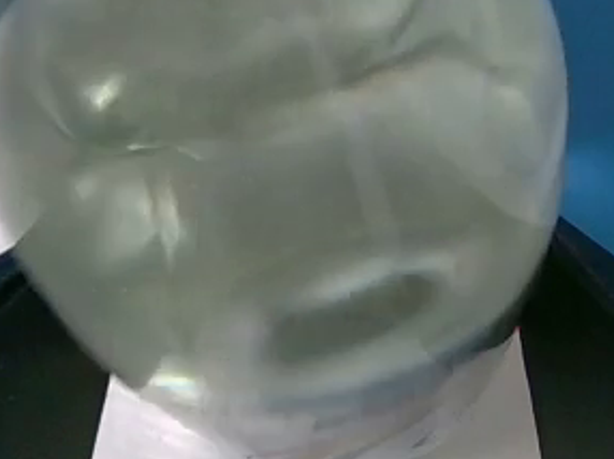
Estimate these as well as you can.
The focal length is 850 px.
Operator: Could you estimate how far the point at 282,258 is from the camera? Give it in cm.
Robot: Roughly 9.1 cm.
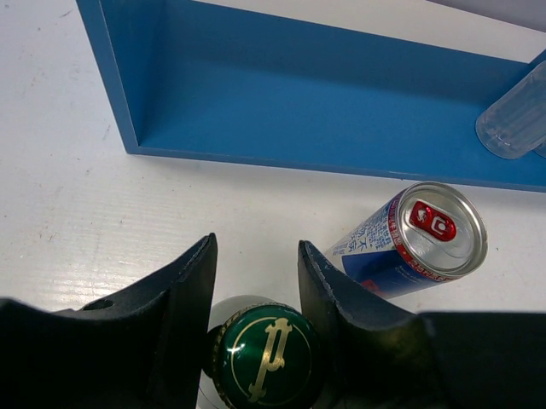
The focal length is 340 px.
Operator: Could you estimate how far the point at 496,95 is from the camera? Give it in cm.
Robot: Roughly 42.0 cm.
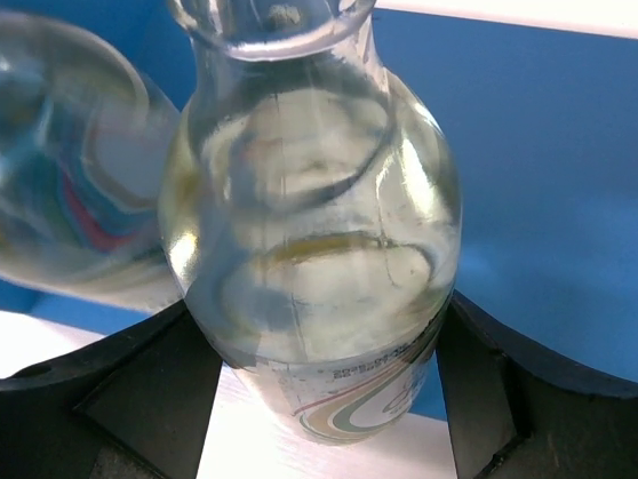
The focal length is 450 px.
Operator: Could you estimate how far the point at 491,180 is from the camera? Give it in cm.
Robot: Roughly 20.4 cm.
